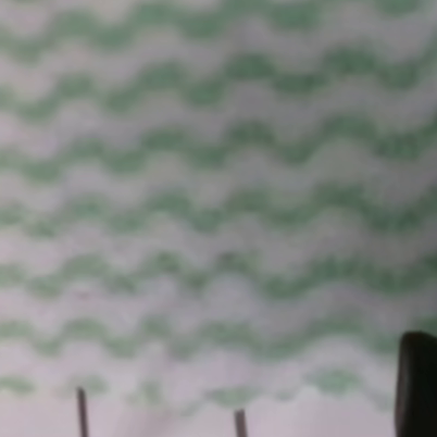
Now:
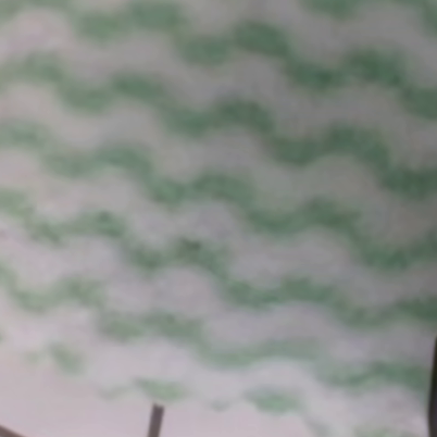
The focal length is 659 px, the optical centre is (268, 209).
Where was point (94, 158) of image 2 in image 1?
[141, 209]
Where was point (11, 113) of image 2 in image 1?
[70, 191]
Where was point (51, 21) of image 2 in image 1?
[83, 108]
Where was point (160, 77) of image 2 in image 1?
[176, 126]
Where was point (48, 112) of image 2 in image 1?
[98, 182]
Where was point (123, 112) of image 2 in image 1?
[155, 164]
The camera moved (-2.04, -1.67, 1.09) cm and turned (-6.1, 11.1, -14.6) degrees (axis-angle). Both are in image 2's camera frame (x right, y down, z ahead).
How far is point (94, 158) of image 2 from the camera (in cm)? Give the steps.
In image 1: (141, 209)
Lens distortion: small
With the camera's turn undone = (141, 209) rotated by (6.1, -11.1, 14.6) degrees = (15, 86)
Shift in x = 15 − 94 = -79 px
Pixels from centre = 15 − 268 = -253 px
Depth = (focal length × move right − pixels from centre × move ahead) ÷ shift = (659 × (-2.04) − (-253) × 1.09) ÷ (-79) = (-1344.36 − (-275.77)) ÷ (-79) = -1068.59 ÷ (-79) = 13.5 cm
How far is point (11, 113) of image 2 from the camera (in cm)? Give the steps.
In image 1: (70, 191)
Lens distortion: small
With the camera's turn undone = (70, 191) rotated by (6.1, -11.1, 14.6) degrees = (-60, 45)
Shift in x = -60 − 11 = -71 px
Pixels from centre = -60 − 268 = -328 px
Depth = (focal length × move right − pixels from centre × move ahead) ÷ shift = (659 × (-2.04) − (-328) × 1.09) ÷ (-71) = (-1344.36 − (-357.52)) ÷ (-71) = -986.84 ÷ (-71) = 13.9 cm
